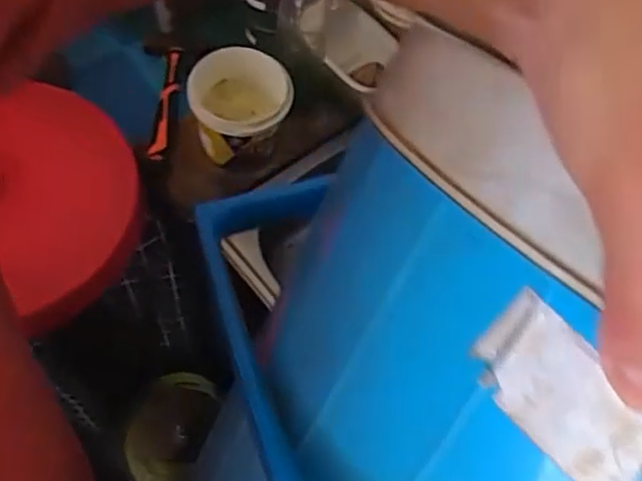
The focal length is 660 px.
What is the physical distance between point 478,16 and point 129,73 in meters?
0.954

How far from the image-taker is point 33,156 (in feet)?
3.321

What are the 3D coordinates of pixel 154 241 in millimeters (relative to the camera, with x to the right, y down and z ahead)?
(-267, 2, 1062)

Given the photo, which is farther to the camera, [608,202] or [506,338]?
[506,338]

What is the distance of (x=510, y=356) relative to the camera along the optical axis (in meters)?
0.193

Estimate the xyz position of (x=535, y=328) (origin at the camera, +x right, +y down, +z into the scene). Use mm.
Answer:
(61, 25, 189)

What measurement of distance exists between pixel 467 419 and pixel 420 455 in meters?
0.023

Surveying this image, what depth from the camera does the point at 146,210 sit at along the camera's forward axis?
1028 millimetres

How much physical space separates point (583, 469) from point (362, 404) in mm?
83

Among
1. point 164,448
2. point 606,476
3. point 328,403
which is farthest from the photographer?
point 164,448

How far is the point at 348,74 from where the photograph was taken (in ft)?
3.304

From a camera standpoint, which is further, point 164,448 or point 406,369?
point 164,448

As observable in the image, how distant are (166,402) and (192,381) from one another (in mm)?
71

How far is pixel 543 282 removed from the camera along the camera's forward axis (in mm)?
185

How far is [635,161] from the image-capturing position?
0.480ft

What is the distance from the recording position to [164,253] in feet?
3.549

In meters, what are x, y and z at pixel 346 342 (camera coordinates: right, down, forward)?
(0.010, 0.040, 0.259)

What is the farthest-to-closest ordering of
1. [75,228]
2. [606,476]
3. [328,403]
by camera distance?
[75,228] → [328,403] → [606,476]

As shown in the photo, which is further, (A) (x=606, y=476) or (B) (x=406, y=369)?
(B) (x=406, y=369)

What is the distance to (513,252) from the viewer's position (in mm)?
190

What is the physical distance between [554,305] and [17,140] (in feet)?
3.223

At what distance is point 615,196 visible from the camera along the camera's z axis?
15.1 cm

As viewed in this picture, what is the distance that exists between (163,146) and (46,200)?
245 millimetres
